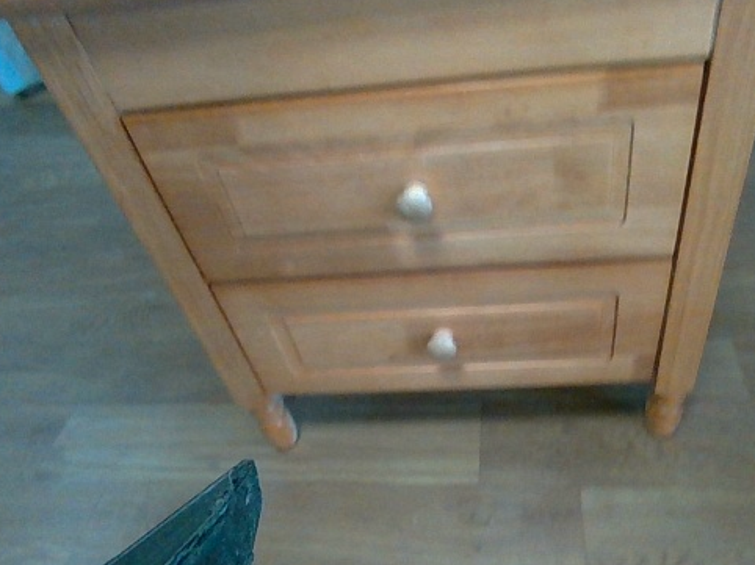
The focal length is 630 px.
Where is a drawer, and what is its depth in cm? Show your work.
Pixel: (534, 168)
Edge pixels: (164, 196), (689, 159)
Size in pixels = sqrt((689 - 164)**2 + (196 - 159)**2) = 526 px
Actual size ~ 36.4 cm
Depth = focal length * actual size / size in pixels = 630 * 36.4 / 526 = 43.6 cm
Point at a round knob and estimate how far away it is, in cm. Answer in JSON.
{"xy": [412, 202], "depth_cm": 42.9}
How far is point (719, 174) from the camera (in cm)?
41.5
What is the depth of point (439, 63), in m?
0.370
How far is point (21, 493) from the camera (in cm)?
70.7
